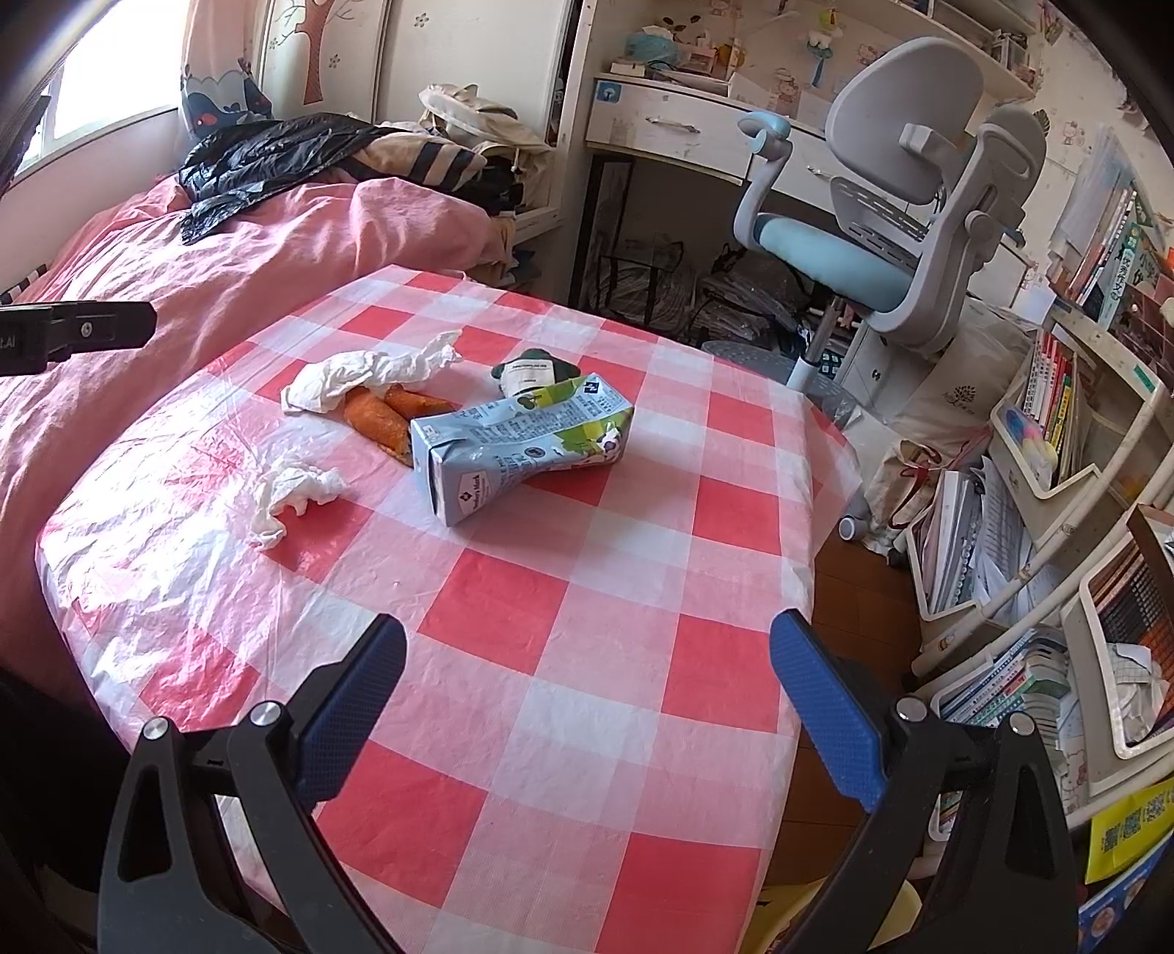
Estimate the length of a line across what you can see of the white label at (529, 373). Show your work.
Actual size ≈ 3.7 cm
Endpoints: (500, 382), (553, 367)
Apparent size = √((553 - 500)² + (382 - 367)²) = 55 px
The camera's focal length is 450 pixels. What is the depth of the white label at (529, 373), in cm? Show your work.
Distance = focal length × actual size / apparent size = 450 × 3.7 / 55 = 30.3 cm
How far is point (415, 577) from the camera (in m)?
0.202
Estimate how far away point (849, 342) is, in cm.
113.7
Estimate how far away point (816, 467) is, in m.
0.370
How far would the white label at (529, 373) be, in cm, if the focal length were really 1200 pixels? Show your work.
Distance = focal length × actual size / apparent size = 1200 × 3.7 / 55 = 80.7 cm
